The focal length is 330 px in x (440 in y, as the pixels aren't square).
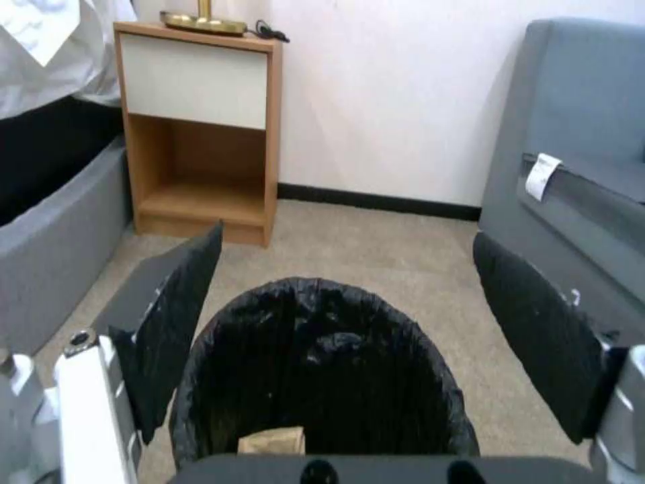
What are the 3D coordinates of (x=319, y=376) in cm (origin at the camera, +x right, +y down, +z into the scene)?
(-0.5, 12.9, 42.0)

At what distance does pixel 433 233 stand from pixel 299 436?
0.964 metres

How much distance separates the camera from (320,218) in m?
1.217

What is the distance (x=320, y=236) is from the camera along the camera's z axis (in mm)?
1113

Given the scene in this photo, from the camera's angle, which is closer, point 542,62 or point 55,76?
point 55,76

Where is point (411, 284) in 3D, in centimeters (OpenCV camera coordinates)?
(26.0, 9.5, 97.2)

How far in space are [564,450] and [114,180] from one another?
114.1 cm

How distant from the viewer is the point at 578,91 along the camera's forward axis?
3.493ft

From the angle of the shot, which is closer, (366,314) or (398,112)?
(366,314)

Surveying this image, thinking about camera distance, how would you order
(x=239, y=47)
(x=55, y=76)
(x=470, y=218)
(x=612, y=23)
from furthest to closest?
(x=470, y=218)
(x=612, y=23)
(x=239, y=47)
(x=55, y=76)

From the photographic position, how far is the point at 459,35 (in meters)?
1.149

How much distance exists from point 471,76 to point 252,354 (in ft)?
3.802

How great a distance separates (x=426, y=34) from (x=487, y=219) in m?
0.567

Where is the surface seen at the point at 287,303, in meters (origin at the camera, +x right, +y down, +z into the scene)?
(-0.042, 0.055, 0.388)

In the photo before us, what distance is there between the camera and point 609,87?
105.5cm

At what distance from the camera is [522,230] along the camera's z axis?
1.038 metres

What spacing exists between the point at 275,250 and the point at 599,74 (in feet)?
3.660

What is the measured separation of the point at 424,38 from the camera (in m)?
1.152

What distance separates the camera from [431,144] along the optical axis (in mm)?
1268

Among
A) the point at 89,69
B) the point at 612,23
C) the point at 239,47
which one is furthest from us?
the point at 612,23

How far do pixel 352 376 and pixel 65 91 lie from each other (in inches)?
28.68

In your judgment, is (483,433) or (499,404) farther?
(499,404)

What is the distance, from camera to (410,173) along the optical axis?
4.274 ft
